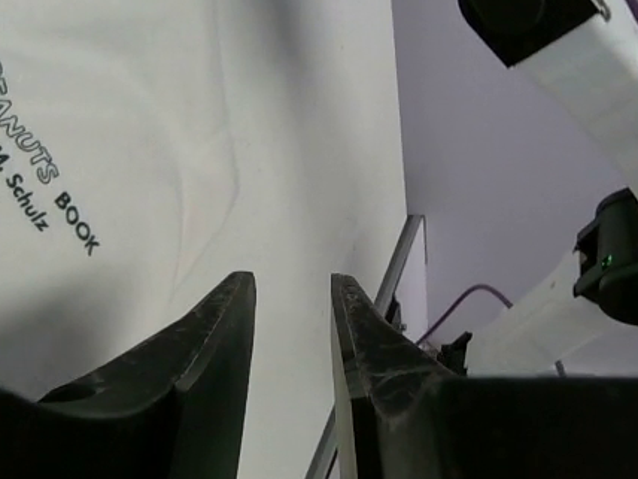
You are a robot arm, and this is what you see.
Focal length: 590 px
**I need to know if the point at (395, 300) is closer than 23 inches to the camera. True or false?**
False.

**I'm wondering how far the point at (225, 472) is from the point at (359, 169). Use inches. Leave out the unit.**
19

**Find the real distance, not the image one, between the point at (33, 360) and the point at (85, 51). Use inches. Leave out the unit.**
3

